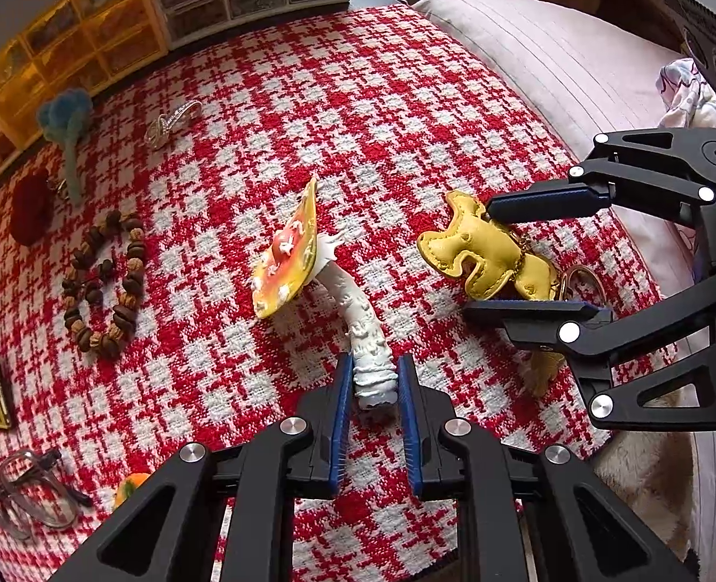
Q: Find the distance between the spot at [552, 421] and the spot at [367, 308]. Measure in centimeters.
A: About 10.6 centimeters
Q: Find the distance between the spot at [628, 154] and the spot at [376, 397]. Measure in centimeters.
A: About 15.1 centimeters
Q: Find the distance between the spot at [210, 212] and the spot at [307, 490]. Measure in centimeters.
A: About 14.1 centimeters
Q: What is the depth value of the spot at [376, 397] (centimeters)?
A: About 11.6 centimeters
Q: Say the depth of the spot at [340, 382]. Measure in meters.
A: About 0.101 meters
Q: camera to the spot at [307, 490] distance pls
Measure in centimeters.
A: About 6.5 centimeters
